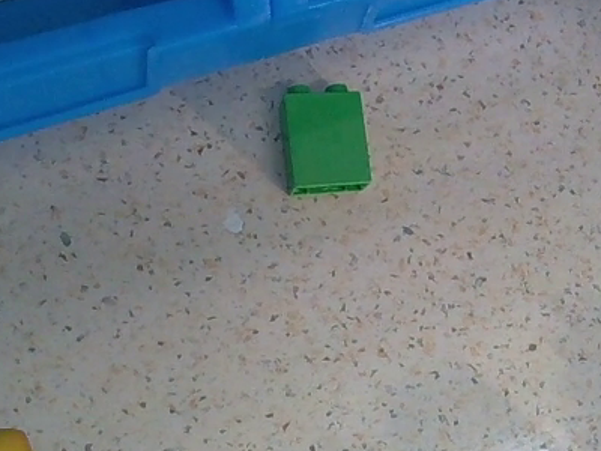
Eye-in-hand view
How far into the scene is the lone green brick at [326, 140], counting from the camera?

Estimated at 231 mm.

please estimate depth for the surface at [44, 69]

The surface at [44, 69] sits about 177 mm away.

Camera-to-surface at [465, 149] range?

About 258 mm.

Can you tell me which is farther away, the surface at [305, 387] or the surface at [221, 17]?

The surface at [305, 387].

